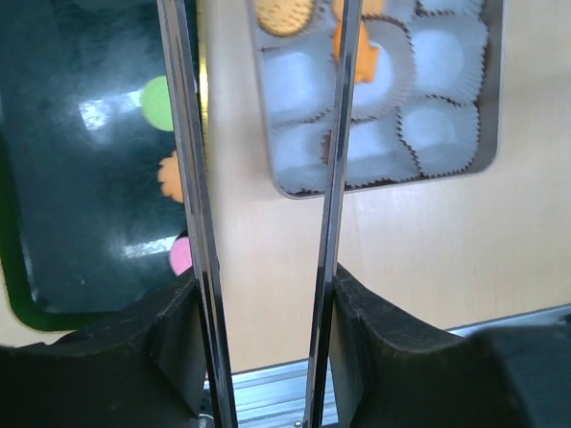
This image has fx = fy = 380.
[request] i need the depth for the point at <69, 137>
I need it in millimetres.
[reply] roughly 316 millimetres
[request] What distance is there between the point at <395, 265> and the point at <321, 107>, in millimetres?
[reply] roughly 177 millimetres
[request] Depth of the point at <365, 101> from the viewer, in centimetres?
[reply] roughly 32.7 centimetres
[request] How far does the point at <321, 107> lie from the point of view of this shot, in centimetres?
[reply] roughly 30.3 centimetres
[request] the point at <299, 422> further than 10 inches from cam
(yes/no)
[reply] yes
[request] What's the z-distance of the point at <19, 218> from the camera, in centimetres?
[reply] roughly 32.8 centimetres
